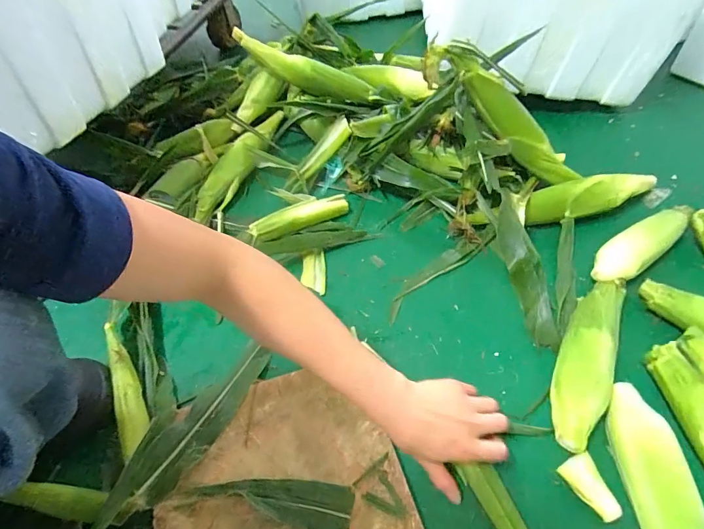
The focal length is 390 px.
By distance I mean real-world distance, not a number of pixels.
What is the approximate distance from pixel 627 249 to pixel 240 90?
75.2 cm

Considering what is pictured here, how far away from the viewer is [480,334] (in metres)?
0.53

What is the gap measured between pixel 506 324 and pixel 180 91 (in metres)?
0.80

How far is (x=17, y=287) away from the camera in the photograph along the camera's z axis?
20.2 cm

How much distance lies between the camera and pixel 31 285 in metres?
0.21

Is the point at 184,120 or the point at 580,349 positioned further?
the point at 184,120

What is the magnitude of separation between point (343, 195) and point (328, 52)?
36.3cm

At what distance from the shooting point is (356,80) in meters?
0.78

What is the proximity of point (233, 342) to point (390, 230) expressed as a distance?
30.8 centimetres

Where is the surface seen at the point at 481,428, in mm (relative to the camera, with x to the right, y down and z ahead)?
(134, 170, 401)

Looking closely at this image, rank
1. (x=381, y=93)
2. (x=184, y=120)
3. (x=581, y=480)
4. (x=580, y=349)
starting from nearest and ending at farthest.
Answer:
(x=581, y=480), (x=580, y=349), (x=381, y=93), (x=184, y=120)

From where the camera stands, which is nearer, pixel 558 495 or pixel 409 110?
pixel 558 495

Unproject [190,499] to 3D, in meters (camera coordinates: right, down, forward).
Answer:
(-0.170, 0.248, 0.409)

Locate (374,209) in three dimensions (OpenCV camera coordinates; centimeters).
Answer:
(4.0, -9.8, 68.6)

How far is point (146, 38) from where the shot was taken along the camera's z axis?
687mm

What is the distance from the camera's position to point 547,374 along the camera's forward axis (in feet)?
1.60

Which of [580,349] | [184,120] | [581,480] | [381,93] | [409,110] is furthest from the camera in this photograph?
[184,120]

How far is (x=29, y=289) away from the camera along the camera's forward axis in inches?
8.14

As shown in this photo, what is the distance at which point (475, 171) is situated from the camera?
585 mm

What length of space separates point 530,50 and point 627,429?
64.7cm

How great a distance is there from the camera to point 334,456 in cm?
43.2

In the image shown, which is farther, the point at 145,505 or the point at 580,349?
the point at 580,349

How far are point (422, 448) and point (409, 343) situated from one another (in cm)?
16.8
